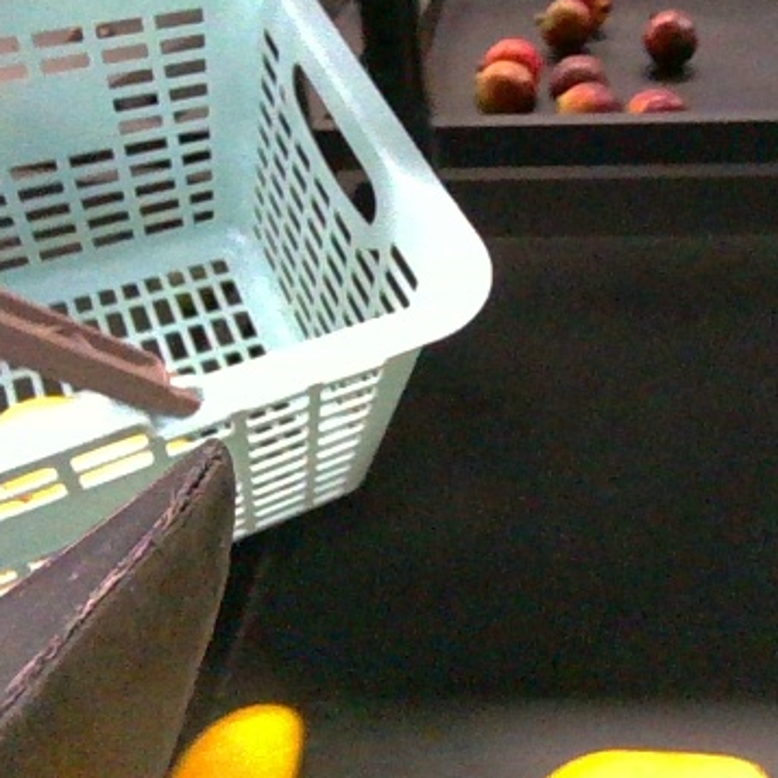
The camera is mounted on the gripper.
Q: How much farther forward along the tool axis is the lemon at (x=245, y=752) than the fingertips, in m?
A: 0.157 metres.
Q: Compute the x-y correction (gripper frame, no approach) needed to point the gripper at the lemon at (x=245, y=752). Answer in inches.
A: Left by 5.3 inches, down by 12.4 inches.
